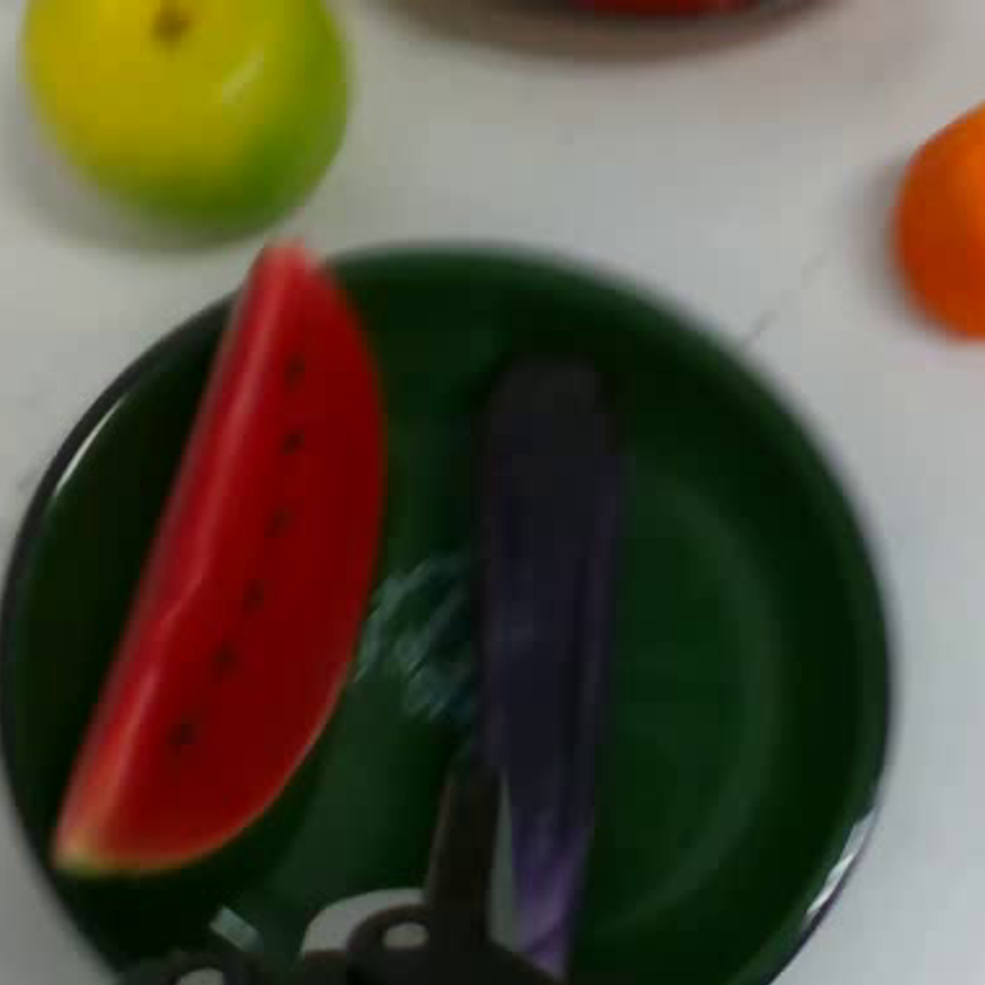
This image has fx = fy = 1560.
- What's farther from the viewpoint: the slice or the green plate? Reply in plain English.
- It's the green plate.
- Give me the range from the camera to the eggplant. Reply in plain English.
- About 37.9 centimetres.
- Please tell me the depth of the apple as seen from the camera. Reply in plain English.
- Estimated at 37.3 centimetres.
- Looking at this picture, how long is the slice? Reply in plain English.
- Approximately 13.7 centimetres.
